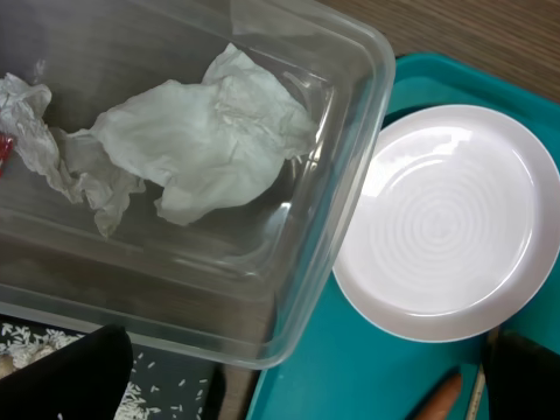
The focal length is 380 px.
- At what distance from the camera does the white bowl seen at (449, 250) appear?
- about 31.3 centimetres
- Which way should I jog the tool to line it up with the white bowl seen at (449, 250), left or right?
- right
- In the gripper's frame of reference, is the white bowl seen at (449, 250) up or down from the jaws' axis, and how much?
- down by 9.4 centimetres
